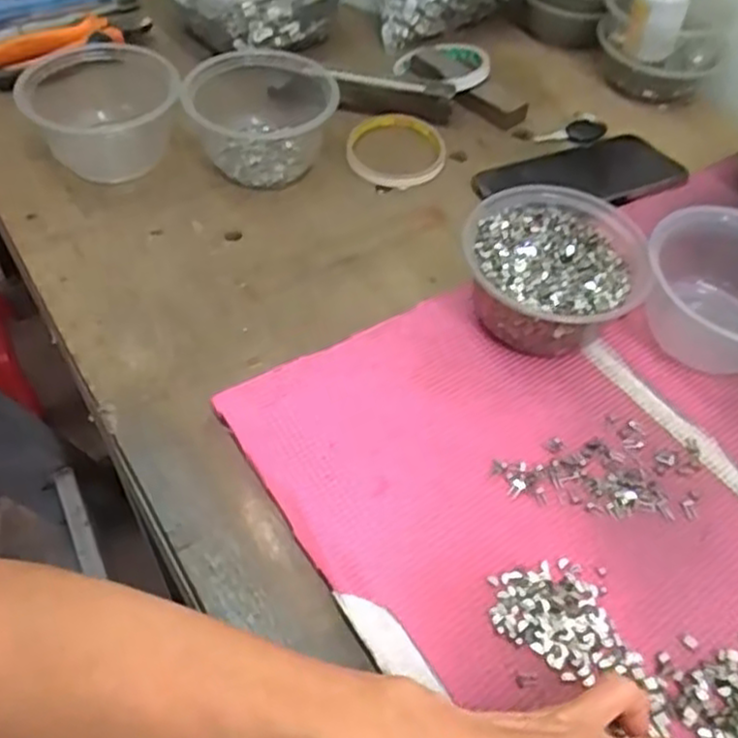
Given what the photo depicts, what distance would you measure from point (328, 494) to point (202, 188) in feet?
0.949

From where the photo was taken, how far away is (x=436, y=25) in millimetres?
740

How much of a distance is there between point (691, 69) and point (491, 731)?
0.613 m

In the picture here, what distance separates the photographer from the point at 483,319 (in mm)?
476

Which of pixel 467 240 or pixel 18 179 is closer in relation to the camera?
pixel 467 240

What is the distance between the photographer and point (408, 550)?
0.392 metres

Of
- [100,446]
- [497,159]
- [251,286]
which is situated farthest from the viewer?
[100,446]

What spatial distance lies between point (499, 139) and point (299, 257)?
23.4cm

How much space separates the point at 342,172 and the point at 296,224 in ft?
0.224

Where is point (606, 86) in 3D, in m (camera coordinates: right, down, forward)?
(0.226, -0.268, 0.706)

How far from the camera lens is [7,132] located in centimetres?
58.7

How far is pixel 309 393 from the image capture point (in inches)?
17.73

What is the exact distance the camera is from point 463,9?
731 mm

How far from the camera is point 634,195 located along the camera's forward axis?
1.921 feet

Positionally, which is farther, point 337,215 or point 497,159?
point 497,159

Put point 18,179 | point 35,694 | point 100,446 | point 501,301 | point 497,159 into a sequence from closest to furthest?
point 35,694, point 501,301, point 18,179, point 497,159, point 100,446

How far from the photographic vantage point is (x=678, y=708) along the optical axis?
0.347 m

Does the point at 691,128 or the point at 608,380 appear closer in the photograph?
the point at 608,380

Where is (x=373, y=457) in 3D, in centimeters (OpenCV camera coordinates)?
(0.3, 5.1, 42.7)

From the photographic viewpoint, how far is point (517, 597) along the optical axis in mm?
377

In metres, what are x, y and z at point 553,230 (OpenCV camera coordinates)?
(0.122, -0.091, 0.490)

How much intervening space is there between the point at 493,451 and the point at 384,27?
1.552ft

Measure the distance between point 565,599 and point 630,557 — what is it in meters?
0.048
